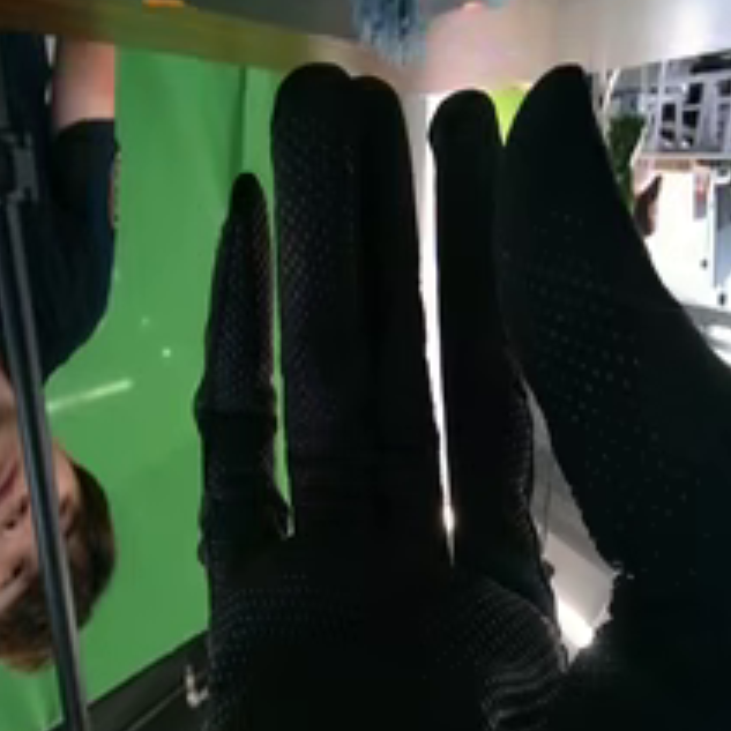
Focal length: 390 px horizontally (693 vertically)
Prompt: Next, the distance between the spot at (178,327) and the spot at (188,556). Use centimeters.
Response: 50.0 centimeters

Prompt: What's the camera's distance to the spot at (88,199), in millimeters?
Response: 684 millimeters

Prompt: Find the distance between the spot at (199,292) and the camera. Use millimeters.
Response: 1311 millimeters

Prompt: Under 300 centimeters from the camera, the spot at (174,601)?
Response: yep

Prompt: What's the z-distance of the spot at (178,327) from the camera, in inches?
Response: 50.7 inches

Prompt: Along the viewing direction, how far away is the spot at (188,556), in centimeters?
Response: 145.5 centimeters

